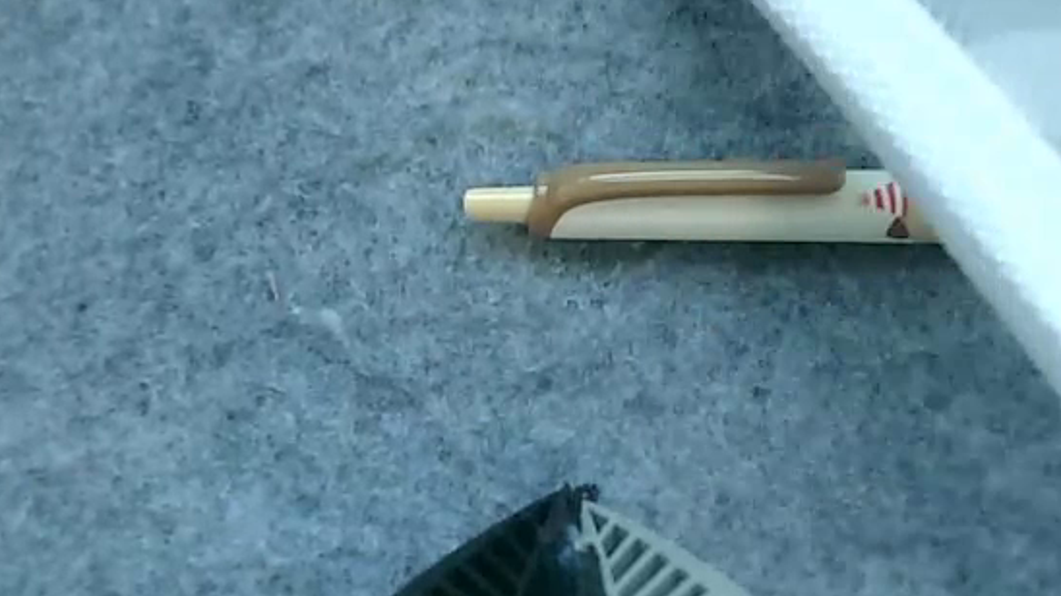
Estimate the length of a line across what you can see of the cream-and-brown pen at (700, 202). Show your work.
Actual size ≈ 1.5 cm
Opposite edges: (700, 241), (701, 162)
Size in pixels = sqrt((701 - 700)^2 + (241 - 162)^2) = 79 px
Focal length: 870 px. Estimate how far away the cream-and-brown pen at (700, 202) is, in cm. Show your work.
Depth = focal length * actual size / size in pixels = 870 * 1.5 / 79 = 16.5 cm
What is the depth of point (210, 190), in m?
0.191
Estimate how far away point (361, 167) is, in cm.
18.8
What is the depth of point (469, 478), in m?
0.176
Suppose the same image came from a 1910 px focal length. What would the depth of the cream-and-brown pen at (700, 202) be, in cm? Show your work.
Depth = focal length * actual size / size in pixels = 1910 * 1.5 / 79 = 36.3 cm
